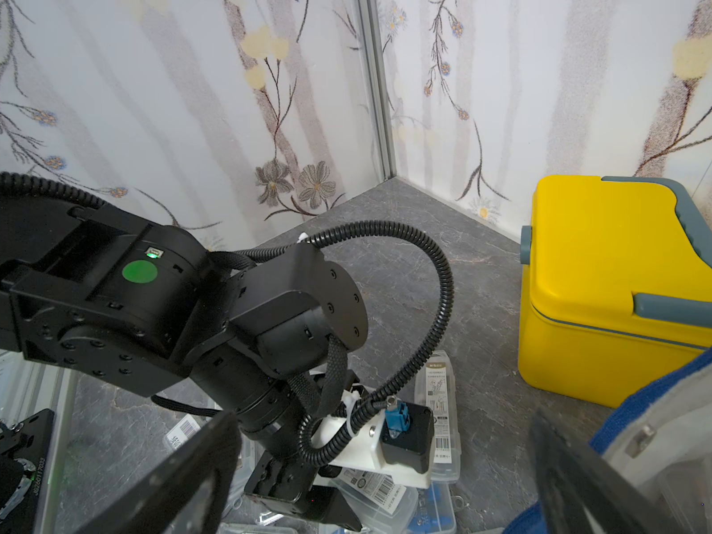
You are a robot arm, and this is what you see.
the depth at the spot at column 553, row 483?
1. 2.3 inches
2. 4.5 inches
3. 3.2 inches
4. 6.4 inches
3

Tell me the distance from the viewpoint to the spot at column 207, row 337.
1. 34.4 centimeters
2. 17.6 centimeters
2

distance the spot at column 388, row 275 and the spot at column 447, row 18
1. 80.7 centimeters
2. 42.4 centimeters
2

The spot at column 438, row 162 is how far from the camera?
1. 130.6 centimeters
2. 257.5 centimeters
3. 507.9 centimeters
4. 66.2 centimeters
4

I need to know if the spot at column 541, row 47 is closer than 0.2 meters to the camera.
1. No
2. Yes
1

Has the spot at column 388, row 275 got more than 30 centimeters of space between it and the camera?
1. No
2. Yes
2

